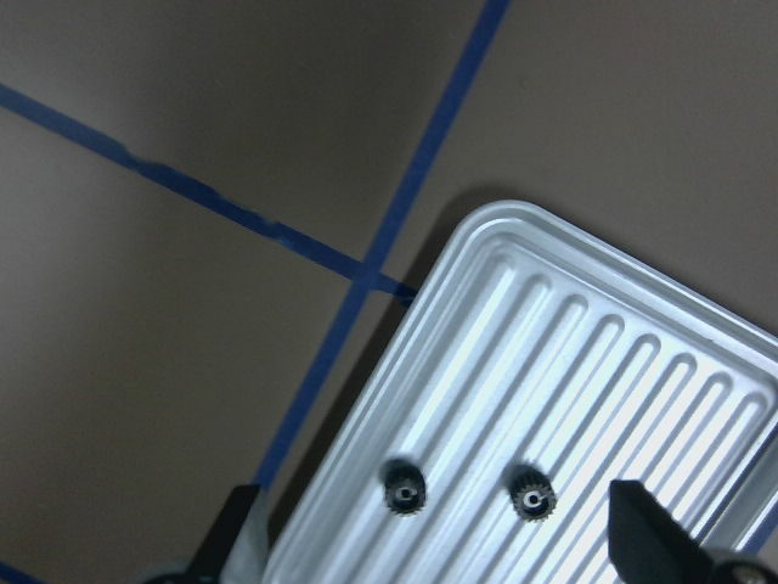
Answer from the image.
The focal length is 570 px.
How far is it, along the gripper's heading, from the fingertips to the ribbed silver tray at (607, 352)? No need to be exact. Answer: roughly 119 millimetres
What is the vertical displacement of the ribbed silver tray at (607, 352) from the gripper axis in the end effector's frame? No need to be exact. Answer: 15 millimetres up
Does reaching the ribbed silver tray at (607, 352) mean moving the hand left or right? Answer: right
